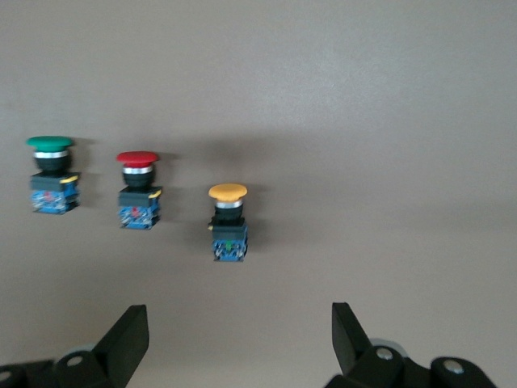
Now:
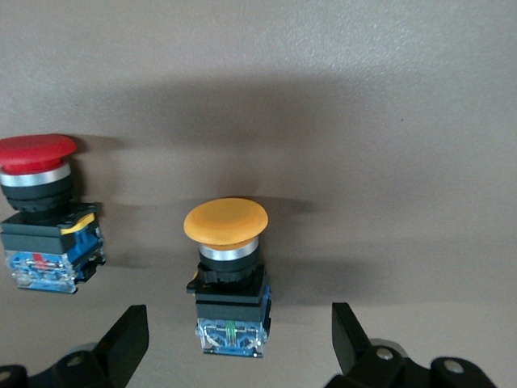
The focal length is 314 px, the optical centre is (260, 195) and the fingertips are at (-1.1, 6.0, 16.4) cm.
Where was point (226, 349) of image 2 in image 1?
[225, 258]
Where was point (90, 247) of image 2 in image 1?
[155, 209]
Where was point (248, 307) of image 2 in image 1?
[237, 232]
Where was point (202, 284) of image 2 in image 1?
[216, 221]
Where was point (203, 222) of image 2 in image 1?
[218, 190]
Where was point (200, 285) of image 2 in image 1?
[215, 222]
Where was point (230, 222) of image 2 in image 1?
[230, 190]
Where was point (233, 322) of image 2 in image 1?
[229, 241]
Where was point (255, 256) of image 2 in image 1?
[241, 208]
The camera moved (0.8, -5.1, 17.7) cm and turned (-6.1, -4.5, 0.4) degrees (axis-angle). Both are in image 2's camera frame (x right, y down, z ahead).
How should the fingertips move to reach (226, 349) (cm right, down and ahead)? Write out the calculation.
Match in image 1: (225, 258)
Lens distortion: small
With the camera's turn undone = (225, 258) rotated by (6.1, 4.5, -0.4) degrees = (250, 224)
Parallax in y = 224 − 349 = -125 px
Pixels from centre = 224 − 195 = 29 px
Depth = (focal length × move down − pixels from centre × move ahead) ÷ parallax = (314 × (-5.1) − 29 × 17.7) ÷ (-125) = (-1601.4 − 513.3) ÷ (-125) = -2114.7 ÷ (-125) = 16.9 cm
Right of the camera = (x − centre x) × depth ÷ focal length = (226 − 260) × 16.9 ÷ 314 = -1.8 cm
Down from the camera = (y − centre y) × depth ÷ focal length = (349 − 195) × 16.9 ÷ 314 = 8.3 cm
Offset = (right, down, depth) − fingertips = (-1.8, 8.3, 16.9) − (-1.1, 6.0, 16.4) = (-0.7, 2.3, 0.5) cm
Is that point where the fingertips would close? no
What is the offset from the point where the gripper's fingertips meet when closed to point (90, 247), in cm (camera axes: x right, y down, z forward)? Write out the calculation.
Match in image 1: (155, 209)
Lens distortion: small
With the camera's turn undone = (155, 209) rotated by (6.1, 4.5, -0.4) degrees = (182, 176)
Parallax in x = 182 − 90 = 92 px
Pixels from centre = 182 − 260 = -78 px
Depth = (focal length × move right − pixels from centre × move ahead) ÷ parallax = (314 × 0.8 − (-78) × 17.7) ÷ 92 = (251.2 − (-1380.6)) ÷ 92 = 1631.8 ÷ 92 = 17.7 cm
Right of the camera = (x − centre x) × depth ÷ focal length = (90 − 260) × 17.7 ÷ 314 = -9.6 cm
Down from the camera = (y − centre y) × depth ÷ focal length = (247 − 195) × 17.7 ÷ 314 = 2.9 cm
Offset = (right, down, depth) − fingertips = (-9.6, 2.9, 17.7) − (-1.1, 6.0, 16.4) = (-8.5, -3.1, 1.3) cm
Is that point where the fingertips would close? no
